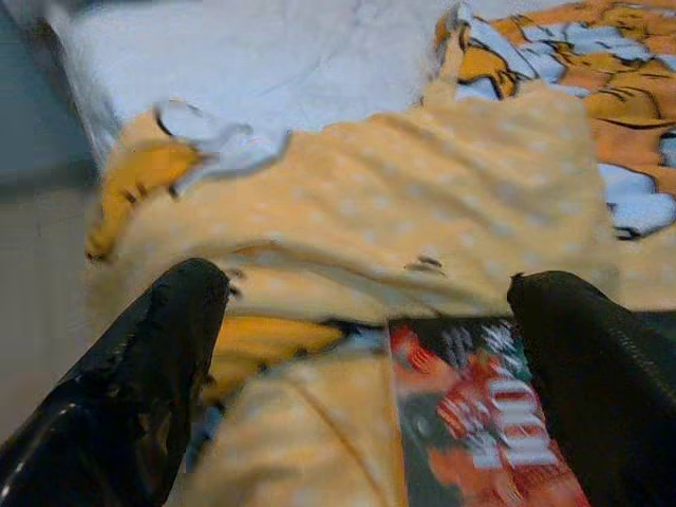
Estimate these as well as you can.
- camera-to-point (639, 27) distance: 705 mm.
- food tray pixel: No food tray in view.
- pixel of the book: (475, 424)
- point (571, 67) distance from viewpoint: 605 mm.
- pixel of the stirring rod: No stirring rod visible.
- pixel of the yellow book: Not in the image.
